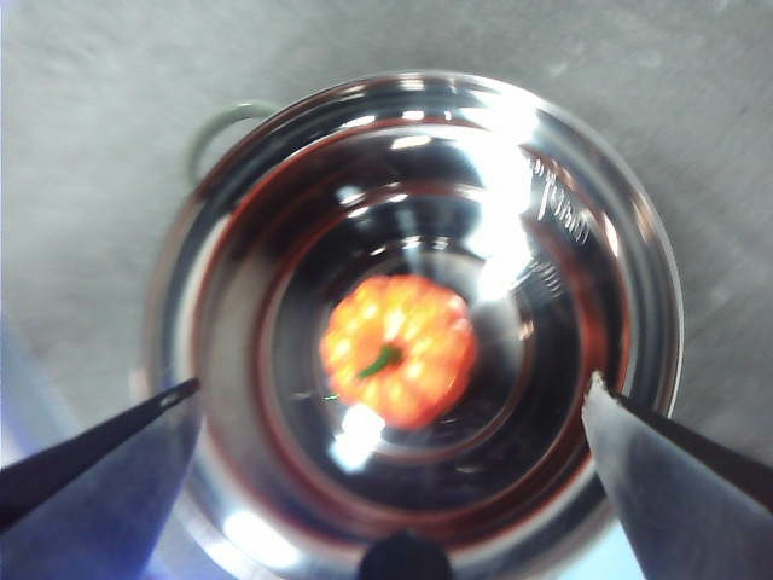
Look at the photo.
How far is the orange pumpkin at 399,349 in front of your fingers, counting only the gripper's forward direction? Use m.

~0.119 meters

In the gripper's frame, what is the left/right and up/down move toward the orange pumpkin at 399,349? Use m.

right: 0.002 meters, then down: 0.051 meters

